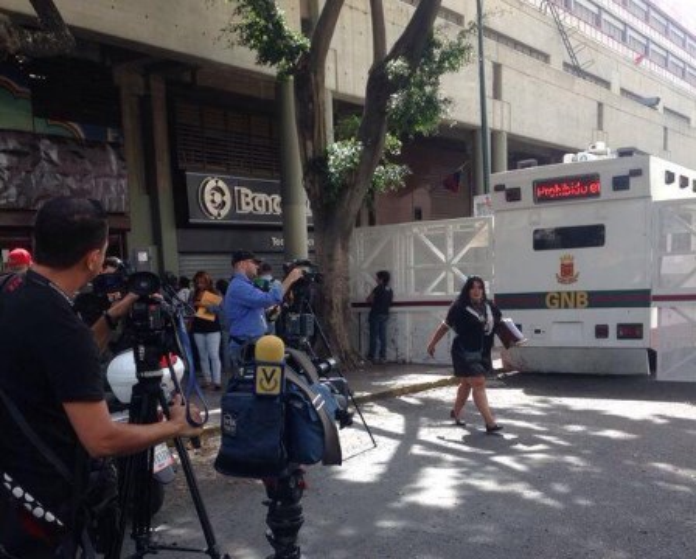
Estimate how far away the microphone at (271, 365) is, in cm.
275.0
